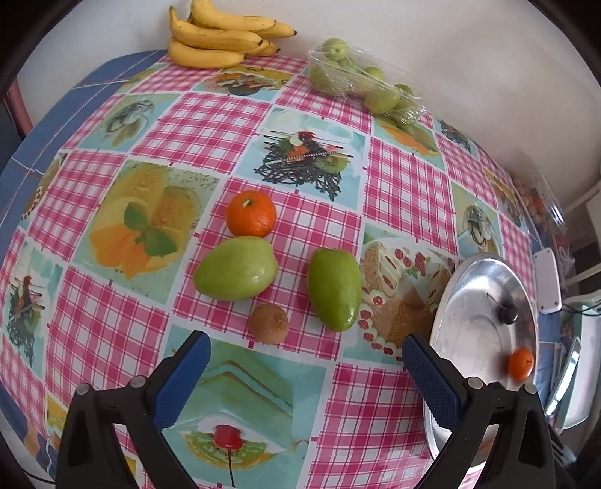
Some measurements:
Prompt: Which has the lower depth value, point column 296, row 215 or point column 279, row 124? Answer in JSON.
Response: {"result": "point column 296, row 215"}

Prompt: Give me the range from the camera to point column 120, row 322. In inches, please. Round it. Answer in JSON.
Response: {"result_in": 5}

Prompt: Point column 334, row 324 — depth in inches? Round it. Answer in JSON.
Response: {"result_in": 6}

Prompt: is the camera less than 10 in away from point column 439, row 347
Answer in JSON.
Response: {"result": true}

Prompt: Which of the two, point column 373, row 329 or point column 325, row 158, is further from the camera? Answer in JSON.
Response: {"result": "point column 325, row 158"}

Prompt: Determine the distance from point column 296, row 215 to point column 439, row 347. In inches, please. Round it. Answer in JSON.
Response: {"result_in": 7}

